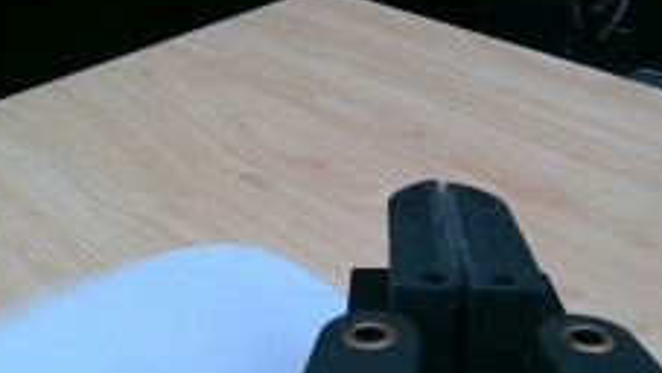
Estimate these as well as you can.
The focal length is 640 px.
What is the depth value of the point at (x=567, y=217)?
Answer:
approx. 35.5 centimetres
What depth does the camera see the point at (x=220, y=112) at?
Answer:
approx. 47.6 centimetres
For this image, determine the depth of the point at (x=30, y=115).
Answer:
approx. 48.7 centimetres
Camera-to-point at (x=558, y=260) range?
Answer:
approx. 32.5 centimetres
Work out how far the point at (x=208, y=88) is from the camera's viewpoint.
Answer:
approx. 50.6 centimetres
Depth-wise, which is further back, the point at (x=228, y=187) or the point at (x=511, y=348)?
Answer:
the point at (x=228, y=187)
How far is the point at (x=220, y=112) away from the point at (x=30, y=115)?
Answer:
approx. 13.9 centimetres
